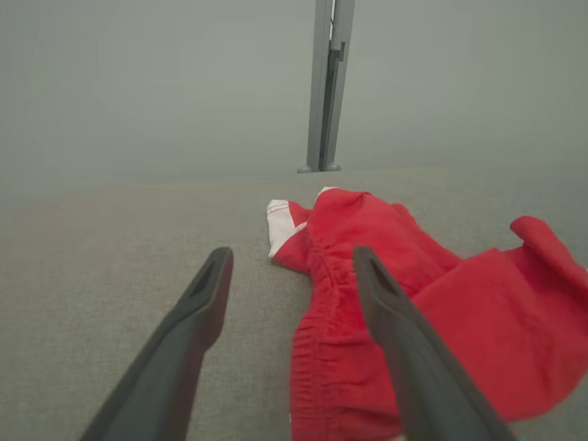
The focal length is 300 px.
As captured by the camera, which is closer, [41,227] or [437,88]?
[41,227]

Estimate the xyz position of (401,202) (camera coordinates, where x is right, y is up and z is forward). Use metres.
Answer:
(0.130, 0.022, 0.362)

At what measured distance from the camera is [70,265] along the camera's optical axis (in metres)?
0.272

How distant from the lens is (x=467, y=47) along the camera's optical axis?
0.635 meters

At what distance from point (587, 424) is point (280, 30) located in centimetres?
66.3

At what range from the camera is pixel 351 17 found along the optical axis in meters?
0.583

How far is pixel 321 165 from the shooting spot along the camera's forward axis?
76.6 centimetres

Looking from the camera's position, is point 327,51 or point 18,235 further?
point 327,51

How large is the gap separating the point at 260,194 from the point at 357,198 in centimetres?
14.9

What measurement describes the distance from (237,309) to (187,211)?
162 mm

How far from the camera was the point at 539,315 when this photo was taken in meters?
0.162

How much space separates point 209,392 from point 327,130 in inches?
24.78

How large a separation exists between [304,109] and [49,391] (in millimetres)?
623

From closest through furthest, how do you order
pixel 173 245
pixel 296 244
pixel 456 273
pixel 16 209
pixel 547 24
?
pixel 456 273 → pixel 296 244 → pixel 173 245 → pixel 16 209 → pixel 547 24

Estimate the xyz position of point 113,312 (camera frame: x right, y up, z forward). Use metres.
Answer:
(-0.137, -0.070, 0.226)

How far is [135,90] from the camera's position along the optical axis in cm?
59.7

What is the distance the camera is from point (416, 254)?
21.3cm

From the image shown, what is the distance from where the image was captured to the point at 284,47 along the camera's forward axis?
0.589 metres

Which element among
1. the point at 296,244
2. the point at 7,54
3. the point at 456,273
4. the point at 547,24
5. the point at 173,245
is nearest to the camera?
the point at 456,273

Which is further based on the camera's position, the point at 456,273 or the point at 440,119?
the point at 440,119

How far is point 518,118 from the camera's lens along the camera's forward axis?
29.09 inches

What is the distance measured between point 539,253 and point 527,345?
0.313 ft

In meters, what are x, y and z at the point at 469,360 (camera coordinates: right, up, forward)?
(0.091, -0.072, 0.150)
